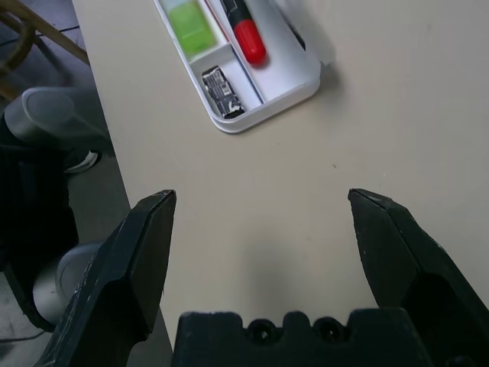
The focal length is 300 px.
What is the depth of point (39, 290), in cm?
32.9
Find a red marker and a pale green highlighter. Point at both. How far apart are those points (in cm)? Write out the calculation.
Red marker: at (247, 34), depth ≈ 22.6 cm
Pale green highlighter: at (191, 27), depth ≈ 23.5 cm
Offset across the image ≈ 4.5 cm
Depth offset = 23.5 − 22.6 = 0.9 cm
Straight-line distance = √(offset across the image² + depth offset²) = √(4.5² + 0.9²) = 4.6 cm
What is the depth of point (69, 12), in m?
1.388
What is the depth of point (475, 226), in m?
0.178
